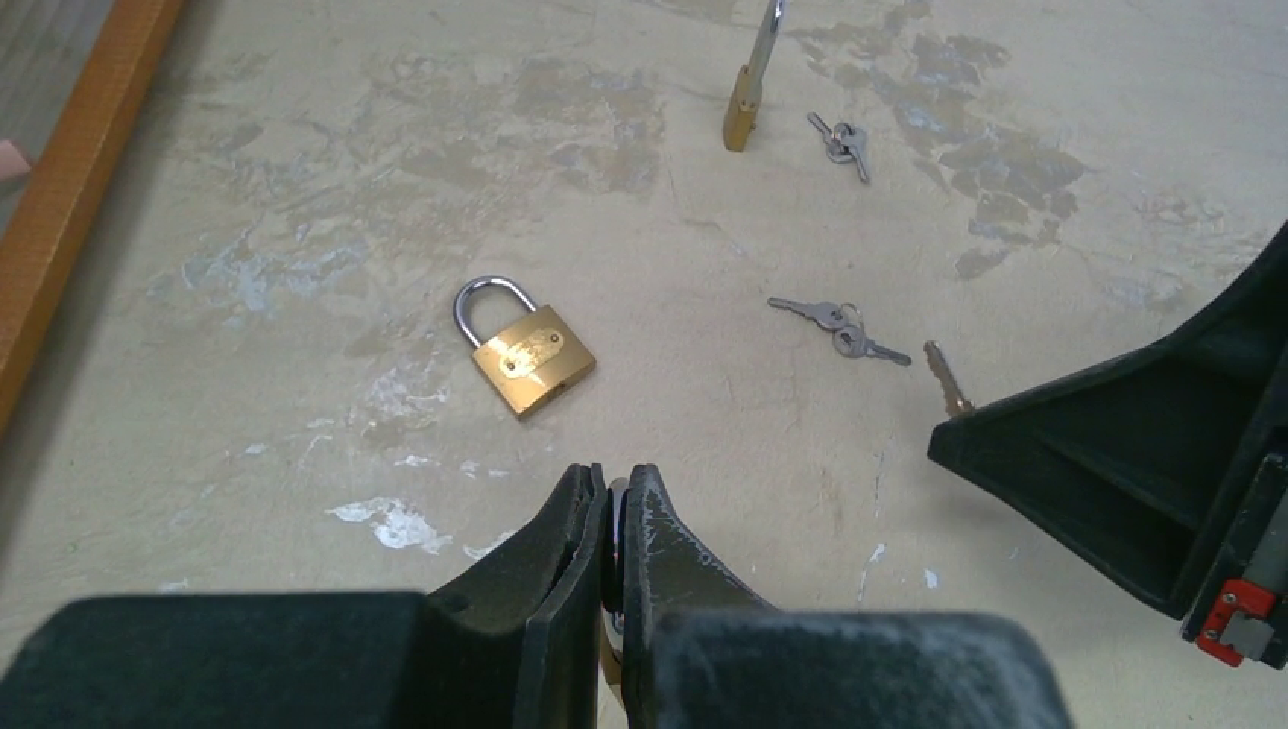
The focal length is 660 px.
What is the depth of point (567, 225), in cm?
28.6
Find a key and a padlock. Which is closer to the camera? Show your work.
Key: pixel (820, 312), depth ~ 28.2 cm
Padlock: pixel (533, 360), depth ~ 24.7 cm
Comparison: 24.7 < 28.2
Closer to the camera: padlock
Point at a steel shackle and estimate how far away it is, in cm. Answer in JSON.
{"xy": [480, 281], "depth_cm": 26.4}
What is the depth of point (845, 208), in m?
0.311
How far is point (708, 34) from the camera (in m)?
0.349
